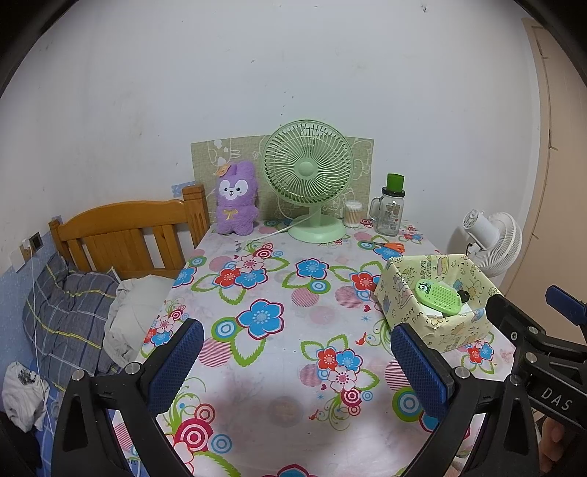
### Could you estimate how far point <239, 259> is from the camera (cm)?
54.9 centimetres.

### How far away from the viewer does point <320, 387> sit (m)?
0.271 metres.

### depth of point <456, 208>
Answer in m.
0.766 metres.

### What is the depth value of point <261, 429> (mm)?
217 millimetres.

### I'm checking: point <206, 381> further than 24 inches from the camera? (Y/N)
N.

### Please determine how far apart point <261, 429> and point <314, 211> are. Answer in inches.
21.6 inches.

